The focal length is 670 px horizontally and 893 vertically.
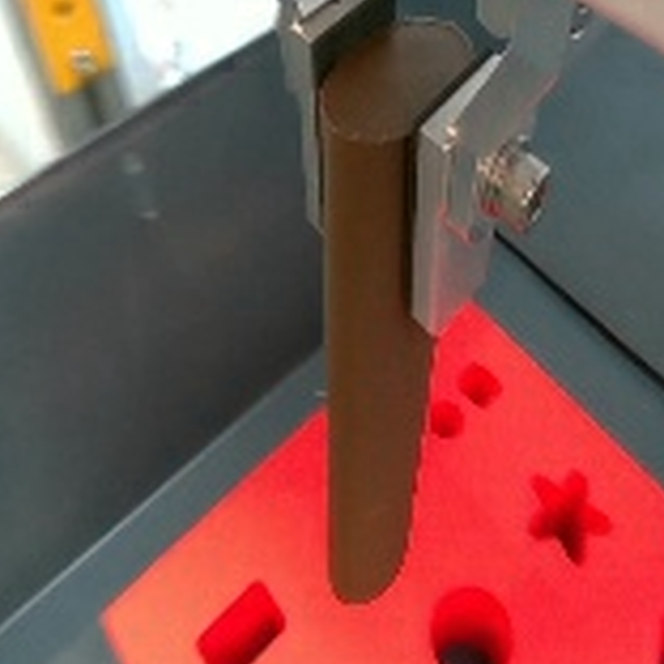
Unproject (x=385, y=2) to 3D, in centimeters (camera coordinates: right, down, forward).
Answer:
(1.1, -4.8, 13.1)

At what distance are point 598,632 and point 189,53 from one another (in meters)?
0.310

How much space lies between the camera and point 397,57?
127mm

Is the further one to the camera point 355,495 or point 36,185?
point 36,185

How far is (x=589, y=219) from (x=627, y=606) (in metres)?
0.211

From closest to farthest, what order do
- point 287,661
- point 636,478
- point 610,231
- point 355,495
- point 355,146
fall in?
point 355,146, point 355,495, point 287,661, point 636,478, point 610,231

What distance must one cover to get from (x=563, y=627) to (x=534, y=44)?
0.740 ft

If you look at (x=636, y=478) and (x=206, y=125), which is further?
(x=206, y=125)

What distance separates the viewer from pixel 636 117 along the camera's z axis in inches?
16.11

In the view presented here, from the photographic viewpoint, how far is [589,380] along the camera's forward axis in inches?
15.95

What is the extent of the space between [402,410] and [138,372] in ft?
0.774

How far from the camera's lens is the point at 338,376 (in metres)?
0.159

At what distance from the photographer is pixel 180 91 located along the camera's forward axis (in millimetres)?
343

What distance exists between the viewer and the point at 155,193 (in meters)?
0.347

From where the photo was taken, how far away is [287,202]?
15.42 inches

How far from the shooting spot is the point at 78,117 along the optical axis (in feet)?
1.206

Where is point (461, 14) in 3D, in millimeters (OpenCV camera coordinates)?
(83, -152, 429)

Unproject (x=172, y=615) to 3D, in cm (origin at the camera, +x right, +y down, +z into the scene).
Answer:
(-7.2, 9.6, 29.8)

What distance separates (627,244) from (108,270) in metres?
0.306

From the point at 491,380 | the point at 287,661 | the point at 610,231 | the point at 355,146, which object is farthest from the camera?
the point at 610,231

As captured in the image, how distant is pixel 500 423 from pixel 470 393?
0.103 feet

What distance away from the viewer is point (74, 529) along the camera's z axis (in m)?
0.367

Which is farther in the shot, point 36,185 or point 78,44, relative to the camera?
point 78,44
